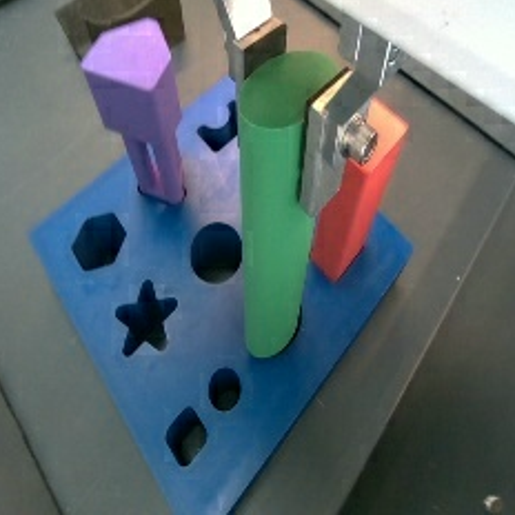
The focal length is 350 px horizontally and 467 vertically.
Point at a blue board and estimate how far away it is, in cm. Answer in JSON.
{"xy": [152, 387], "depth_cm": 24.0}
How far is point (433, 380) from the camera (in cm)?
26.5
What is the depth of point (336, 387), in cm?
29.0
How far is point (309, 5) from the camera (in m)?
0.51
